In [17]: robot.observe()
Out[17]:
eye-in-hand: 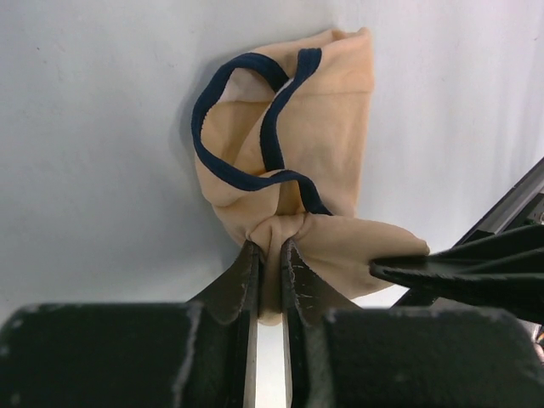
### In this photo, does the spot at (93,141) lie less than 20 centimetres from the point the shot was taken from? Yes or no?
Yes.

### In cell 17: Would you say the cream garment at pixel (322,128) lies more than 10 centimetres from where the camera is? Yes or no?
Yes.

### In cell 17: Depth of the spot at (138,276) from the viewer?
Approx. 12.2 centimetres.

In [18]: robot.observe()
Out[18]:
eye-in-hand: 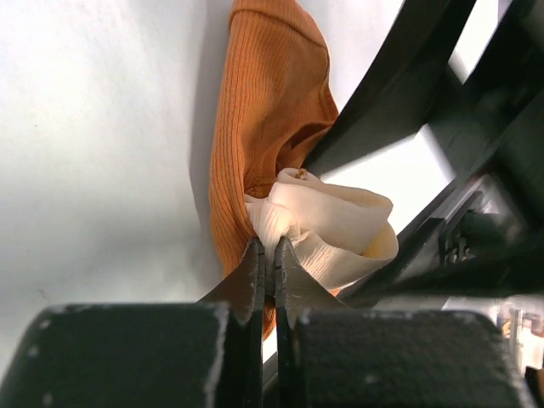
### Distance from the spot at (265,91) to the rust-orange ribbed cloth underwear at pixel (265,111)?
Approx. 0.9 centimetres.

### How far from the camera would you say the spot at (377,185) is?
Approx. 28.0 centimetres.

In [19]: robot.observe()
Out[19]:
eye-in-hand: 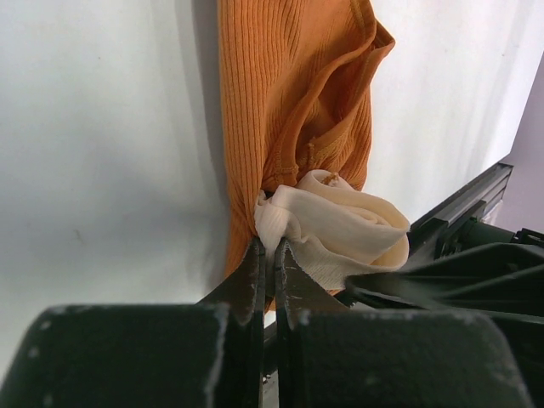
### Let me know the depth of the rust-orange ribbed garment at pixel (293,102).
Approx. 14.6 centimetres.

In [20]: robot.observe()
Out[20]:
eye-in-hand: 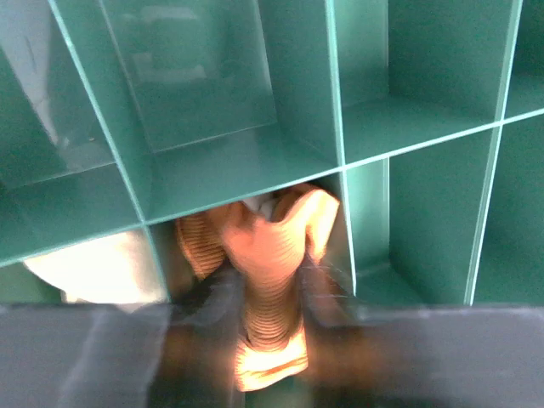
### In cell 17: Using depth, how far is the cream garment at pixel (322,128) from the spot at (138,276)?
Approx. 10.0 centimetres.

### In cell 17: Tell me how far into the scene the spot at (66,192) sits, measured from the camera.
Approx. 10.1 centimetres.

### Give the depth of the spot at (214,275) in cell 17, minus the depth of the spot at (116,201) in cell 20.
3.6 centimetres.

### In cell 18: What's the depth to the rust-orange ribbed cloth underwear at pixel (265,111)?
Approx. 15.8 centimetres.

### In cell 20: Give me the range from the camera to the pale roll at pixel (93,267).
Approx. 11.0 centimetres.

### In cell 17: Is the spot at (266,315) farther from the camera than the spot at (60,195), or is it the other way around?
The spot at (266,315).

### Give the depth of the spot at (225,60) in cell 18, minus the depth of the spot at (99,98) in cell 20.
6.8 centimetres.

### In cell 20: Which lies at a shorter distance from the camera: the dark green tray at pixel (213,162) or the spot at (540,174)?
The dark green tray at pixel (213,162).

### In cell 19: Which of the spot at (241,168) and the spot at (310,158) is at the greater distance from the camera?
The spot at (310,158).

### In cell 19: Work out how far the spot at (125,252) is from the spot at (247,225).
Approx. 4.8 centimetres.

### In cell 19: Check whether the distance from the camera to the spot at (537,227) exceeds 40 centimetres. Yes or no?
Yes.

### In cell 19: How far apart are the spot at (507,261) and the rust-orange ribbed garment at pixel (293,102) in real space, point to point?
Approx. 11.9 centimetres.

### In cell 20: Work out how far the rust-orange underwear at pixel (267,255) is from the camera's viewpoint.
Approx. 10.2 centimetres.

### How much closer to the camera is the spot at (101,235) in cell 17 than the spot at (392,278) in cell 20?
8.9 centimetres.

